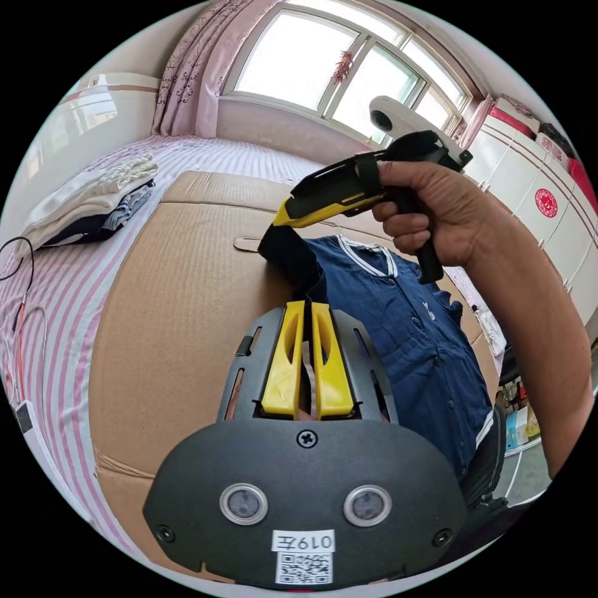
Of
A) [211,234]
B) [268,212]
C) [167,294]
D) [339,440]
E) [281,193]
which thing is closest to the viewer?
[339,440]

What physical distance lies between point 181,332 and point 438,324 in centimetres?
70.8

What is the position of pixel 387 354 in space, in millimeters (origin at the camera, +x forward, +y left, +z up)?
(342, -185, -111)

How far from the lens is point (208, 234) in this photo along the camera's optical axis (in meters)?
0.371

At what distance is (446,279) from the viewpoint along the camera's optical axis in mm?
863

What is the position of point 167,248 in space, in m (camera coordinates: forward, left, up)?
(0.302, 0.288, 0.115)

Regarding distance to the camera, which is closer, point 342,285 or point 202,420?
point 202,420

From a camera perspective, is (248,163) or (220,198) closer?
(220,198)

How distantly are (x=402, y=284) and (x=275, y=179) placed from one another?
85.0cm

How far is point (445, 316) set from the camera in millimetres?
548

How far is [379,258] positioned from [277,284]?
0.429 metres

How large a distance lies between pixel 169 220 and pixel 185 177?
1.148 feet

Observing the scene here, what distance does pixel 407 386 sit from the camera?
299 mm

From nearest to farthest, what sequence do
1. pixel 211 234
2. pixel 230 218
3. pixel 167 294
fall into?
pixel 167 294
pixel 211 234
pixel 230 218

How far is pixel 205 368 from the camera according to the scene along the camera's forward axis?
21.2cm

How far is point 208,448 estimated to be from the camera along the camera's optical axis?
0.136 feet

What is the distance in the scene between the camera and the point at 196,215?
0.400m

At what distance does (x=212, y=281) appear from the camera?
11.82 inches

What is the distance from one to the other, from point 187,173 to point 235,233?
515 millimetres

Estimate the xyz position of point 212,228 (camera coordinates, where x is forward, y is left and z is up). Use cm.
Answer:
(38.9, 22.6, 18.8)

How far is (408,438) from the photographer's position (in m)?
0.044

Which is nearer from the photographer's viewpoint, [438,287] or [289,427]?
[289,427]

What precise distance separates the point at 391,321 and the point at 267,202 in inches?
21.95
